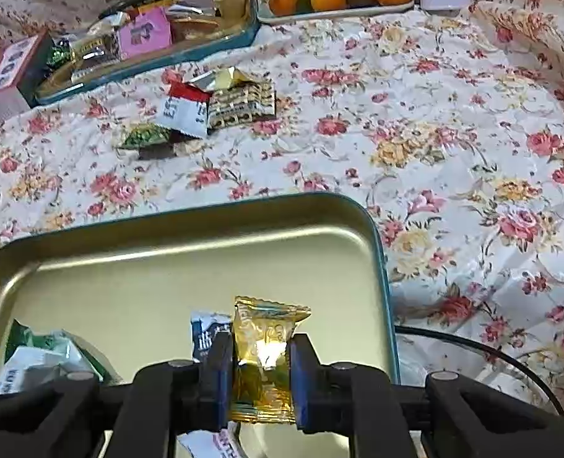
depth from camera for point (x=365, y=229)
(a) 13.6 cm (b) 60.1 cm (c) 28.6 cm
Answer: c
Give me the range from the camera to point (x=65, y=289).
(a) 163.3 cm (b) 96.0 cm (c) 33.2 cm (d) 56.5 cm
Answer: c
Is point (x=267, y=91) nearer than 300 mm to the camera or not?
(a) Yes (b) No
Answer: b
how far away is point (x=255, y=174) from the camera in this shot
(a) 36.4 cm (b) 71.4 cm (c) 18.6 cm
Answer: a
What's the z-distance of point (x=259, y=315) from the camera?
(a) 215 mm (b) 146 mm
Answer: b
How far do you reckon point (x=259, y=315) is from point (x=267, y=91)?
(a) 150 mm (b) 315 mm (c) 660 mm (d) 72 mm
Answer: b
